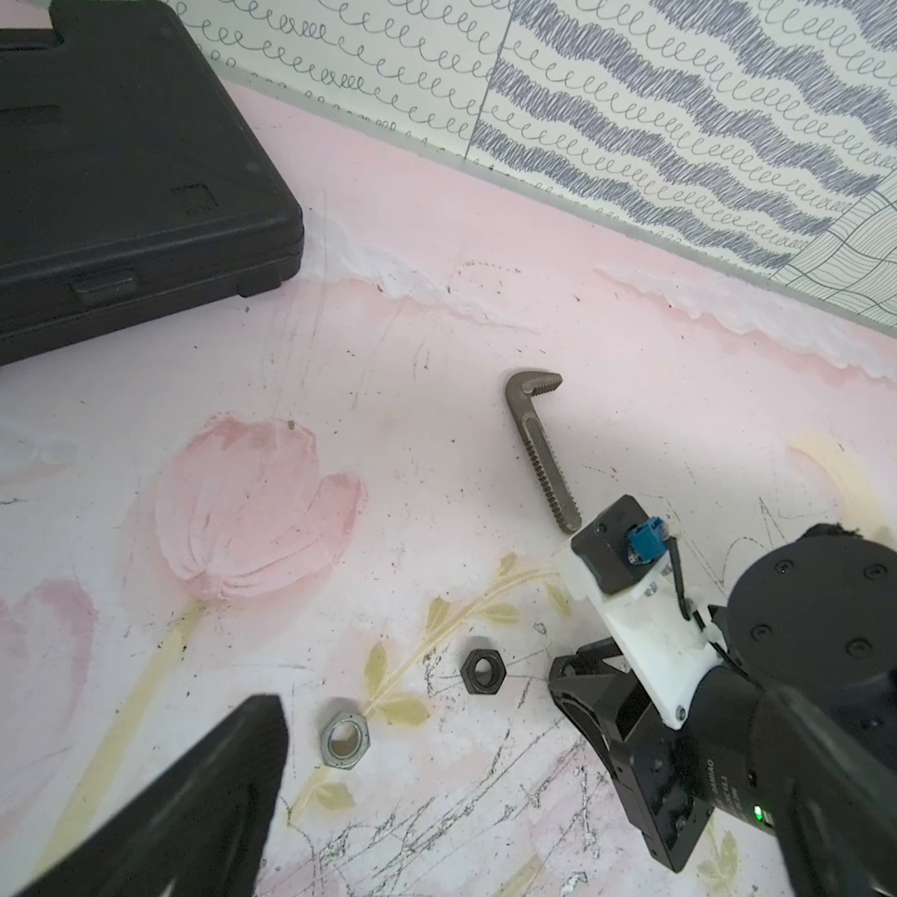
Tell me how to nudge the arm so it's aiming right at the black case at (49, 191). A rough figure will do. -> Aiming the tool tip at the black case without moving forward requires 0.27 m left and 0.08 m up.
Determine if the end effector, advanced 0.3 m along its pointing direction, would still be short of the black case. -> no
